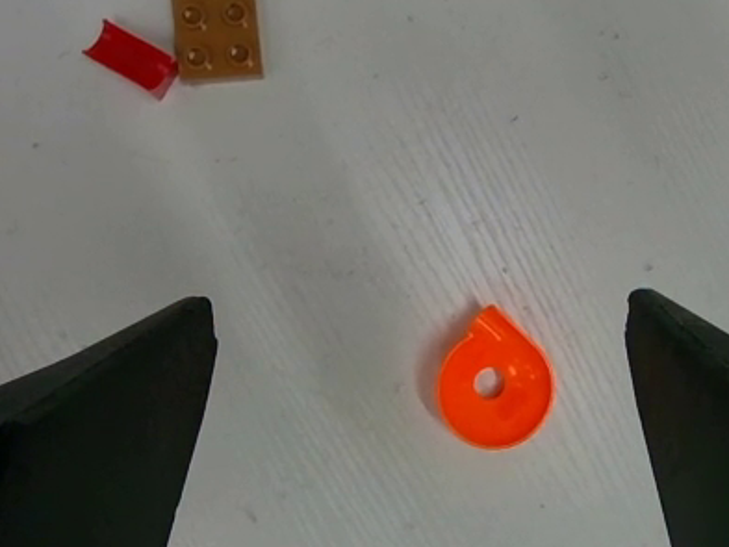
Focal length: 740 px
Could you estimate how far the point at (344, 28) is from the camera (centimetres)? 29.6
Could you estimate how far the point at (633, 145) is from the camera (centimetres)? 30.5
Could you estimate how far the point at (281, 193) is from the camera (centimetres)? 29.8
Could you estimate how far the point at (472, 0) is from the camera (centimetres)? 29.8
Could you estimate how far the point at (702, 17) is from the camera (centimetres)? 30.3
Could you estimate how far the point at (351, 529) is from the camera (centimetres)? 30.6
